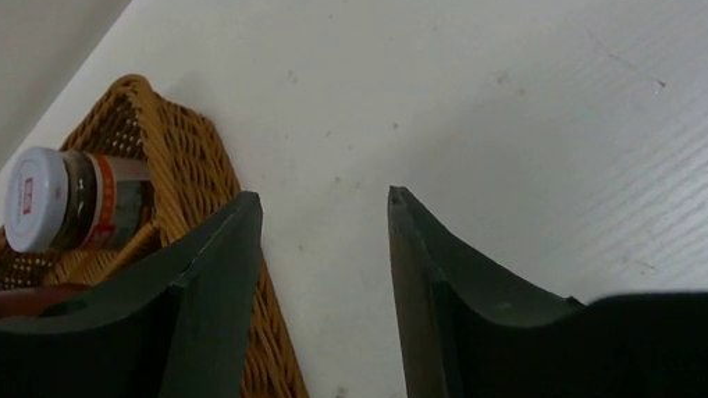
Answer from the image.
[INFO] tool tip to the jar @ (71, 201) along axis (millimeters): 88
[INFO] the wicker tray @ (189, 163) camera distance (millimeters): 333
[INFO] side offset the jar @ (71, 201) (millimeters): left by 148
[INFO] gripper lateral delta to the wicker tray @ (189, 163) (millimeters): left by 87
